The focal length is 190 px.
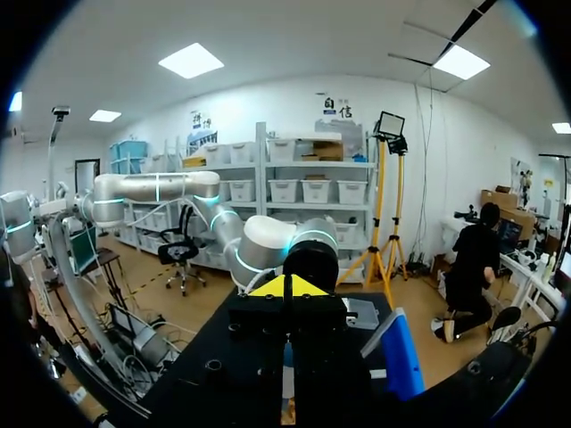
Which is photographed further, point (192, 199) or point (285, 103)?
point (285, 103)

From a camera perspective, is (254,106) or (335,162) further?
(254,106)

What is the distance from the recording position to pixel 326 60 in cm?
167.2

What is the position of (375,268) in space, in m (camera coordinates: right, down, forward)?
(1.040, 0.737, 2.029)

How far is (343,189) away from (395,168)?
900 mm

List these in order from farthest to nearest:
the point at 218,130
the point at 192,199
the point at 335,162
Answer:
the point at 218,130 > the point at 335,162 > the point at 192,199

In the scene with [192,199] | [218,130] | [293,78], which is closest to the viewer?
[192,199]

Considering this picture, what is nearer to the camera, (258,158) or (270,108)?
(258,158)

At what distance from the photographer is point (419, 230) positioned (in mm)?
2093

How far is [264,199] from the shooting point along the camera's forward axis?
193.6cm

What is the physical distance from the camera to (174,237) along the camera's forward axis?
7.250 ft

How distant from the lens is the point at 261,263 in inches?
14.71

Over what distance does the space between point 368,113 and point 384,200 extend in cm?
111.3

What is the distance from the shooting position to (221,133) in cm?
242.3

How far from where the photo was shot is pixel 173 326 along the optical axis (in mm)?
1208

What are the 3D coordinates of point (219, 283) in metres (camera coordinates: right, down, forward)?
(-0.830, 0.901, 2.024)

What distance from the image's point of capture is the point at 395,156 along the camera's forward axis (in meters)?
2.009

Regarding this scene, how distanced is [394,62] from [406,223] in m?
2.039

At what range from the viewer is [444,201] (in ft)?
6.476

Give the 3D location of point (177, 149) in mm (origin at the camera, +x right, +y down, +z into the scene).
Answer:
(-1441, -754, 2032)

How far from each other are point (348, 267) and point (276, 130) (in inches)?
73.96

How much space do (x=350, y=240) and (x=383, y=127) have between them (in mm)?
1146

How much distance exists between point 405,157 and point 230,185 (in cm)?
215.2
